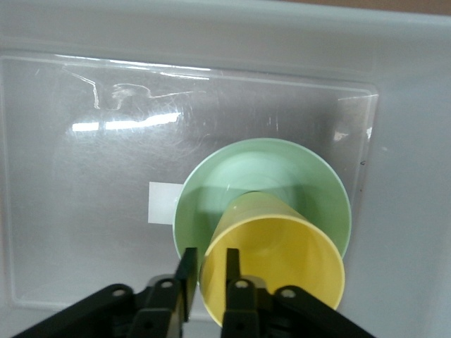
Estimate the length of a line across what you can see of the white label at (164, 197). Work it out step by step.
Physical span ≈ 3.6 cm
Endpoints: (162, 224), (166, 183)
Apparent span = √((166 − 162)² + (224 − 183)²) = 41 px
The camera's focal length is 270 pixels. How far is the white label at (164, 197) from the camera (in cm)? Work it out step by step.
Distance from the camera = focal length × physical span / apparent span = 270 × 3.6 / 41 = 23.7 cm
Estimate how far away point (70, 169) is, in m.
0.22
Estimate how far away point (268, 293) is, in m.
0.12
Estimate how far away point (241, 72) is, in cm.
21.1
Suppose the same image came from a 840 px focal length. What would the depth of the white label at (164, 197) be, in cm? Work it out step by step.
Distance from the camera = focal length × physical span / apparent span = 840 × 3.6 / 41 = 73.8 cm
